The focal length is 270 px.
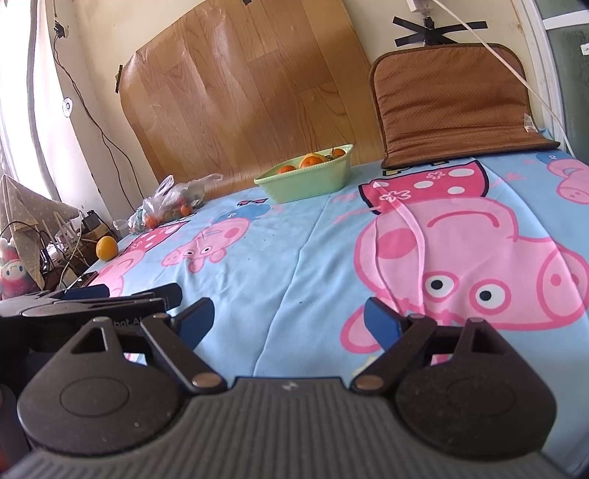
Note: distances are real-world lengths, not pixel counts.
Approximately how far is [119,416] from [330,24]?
65.1 centimetres

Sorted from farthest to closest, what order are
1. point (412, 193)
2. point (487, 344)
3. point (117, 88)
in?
1. point (117, 88)
2. point (412, 193)
3. point (487, 344)

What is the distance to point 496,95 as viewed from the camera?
40.6cm

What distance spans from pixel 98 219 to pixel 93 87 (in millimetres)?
526

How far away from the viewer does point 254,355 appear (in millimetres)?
197

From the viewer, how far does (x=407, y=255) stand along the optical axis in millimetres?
232

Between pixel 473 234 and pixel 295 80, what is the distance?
516 mm

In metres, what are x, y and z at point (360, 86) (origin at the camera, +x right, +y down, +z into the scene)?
(0.162, -0.333, 0.530)

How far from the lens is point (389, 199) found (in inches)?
13.38

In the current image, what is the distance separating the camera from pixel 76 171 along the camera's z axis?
802 mm

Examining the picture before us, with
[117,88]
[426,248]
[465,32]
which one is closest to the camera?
[426,248]

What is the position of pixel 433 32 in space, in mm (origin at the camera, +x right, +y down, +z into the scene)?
(312, -434, 400)

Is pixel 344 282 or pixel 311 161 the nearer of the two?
pixel 344 282

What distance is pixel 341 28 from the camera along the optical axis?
449 millimetres

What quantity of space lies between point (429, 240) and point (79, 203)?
1203mm

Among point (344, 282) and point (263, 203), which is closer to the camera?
point (344, 282)

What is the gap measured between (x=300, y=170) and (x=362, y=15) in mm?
403

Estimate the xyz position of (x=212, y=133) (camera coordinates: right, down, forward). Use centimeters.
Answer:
(-21.1, -28.7, 71.7)

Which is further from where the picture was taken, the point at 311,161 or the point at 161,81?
the point at 161,81

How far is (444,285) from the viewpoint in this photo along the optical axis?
0.185 meters

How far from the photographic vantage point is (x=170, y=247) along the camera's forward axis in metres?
0.498

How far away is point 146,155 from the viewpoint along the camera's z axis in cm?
84.0

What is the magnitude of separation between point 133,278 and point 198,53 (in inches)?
23.08
